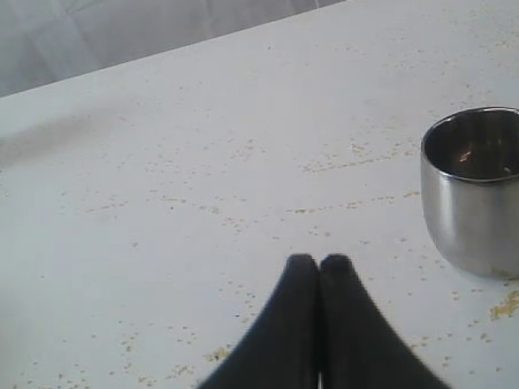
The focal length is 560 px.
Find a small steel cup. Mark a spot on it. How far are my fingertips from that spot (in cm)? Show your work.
Where the fingertips would meet: at (318, 296), depth ≈ 12.0 cm
Small steel cup: at (491, 165), depth ≈ 32.5 cm
Ahead = object depth - fingertip depth = 32.5 - 12.0 = 20.5 cm
Right of the fingertips ≈ 10.2 cm
Down from the fingertips ≈ -2.1 cm
Total distance = sqrt(ahead^2 + right^2 + down^2) = sqrt(20.5^2 + 10.2^2 + (-2.1)^2) = 23.0 cm
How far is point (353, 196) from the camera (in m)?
0.395
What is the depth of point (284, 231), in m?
0.382
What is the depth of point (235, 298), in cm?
34.6
